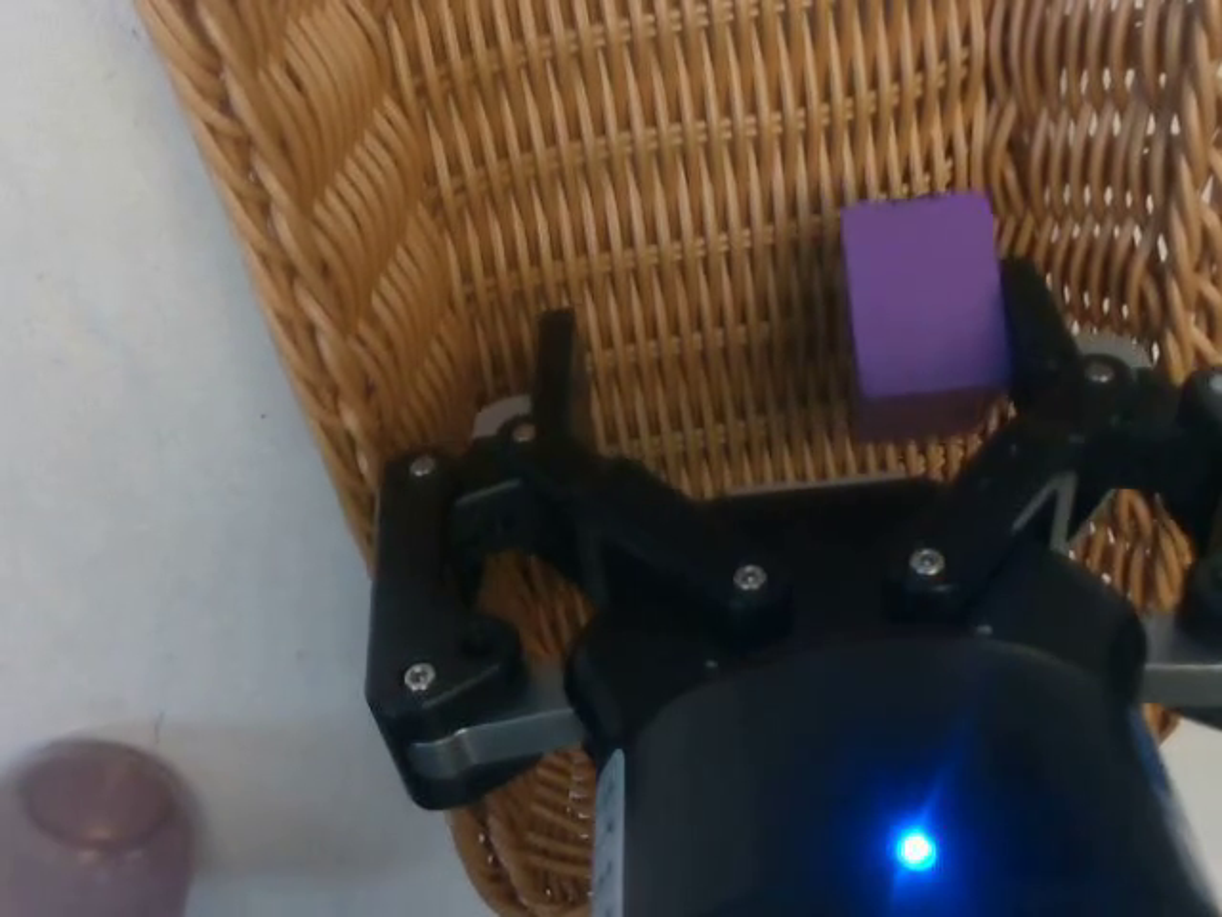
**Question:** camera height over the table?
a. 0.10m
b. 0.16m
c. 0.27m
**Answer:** c.

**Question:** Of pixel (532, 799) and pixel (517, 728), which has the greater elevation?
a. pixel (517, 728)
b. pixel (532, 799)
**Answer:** a.

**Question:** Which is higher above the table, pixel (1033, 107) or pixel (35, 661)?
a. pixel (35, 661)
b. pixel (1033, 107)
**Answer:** b.

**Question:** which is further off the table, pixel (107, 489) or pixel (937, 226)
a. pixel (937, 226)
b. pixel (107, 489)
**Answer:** a.

